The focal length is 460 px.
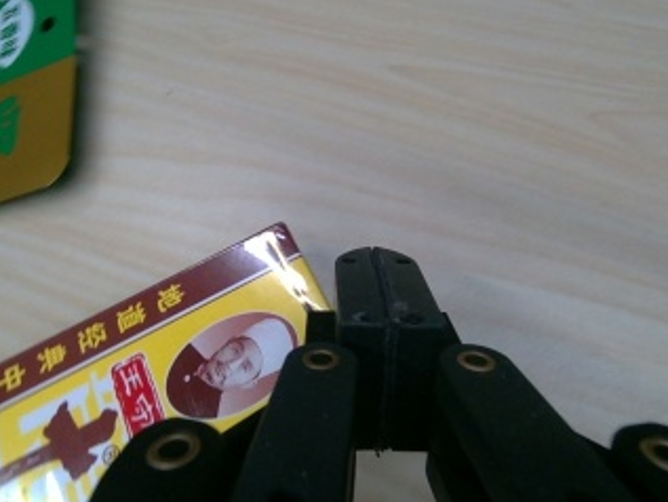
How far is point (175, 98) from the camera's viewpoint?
179mm

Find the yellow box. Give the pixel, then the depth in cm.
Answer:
(89, 399), 9.7 cm

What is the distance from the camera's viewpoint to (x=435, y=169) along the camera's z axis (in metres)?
0.155

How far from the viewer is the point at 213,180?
161 mm

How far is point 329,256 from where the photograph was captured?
0.145 meters

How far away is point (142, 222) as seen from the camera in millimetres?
156

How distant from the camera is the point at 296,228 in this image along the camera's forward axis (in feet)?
0.492

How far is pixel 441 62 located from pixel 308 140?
0.197ft

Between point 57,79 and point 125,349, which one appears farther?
point 57,79

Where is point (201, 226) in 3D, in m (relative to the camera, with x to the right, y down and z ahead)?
(-0.045, -0.008, 0.154)

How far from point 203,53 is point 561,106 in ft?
0.459

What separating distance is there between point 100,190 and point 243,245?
0.083 metres

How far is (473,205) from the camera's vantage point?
0.487 feet

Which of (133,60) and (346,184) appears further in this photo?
(133,60)

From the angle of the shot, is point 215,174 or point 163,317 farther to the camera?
point 215,174

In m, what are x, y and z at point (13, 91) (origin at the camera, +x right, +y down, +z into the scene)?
(-0.126, -0.063, 0.176)

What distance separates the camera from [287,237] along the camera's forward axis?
0.112 meters
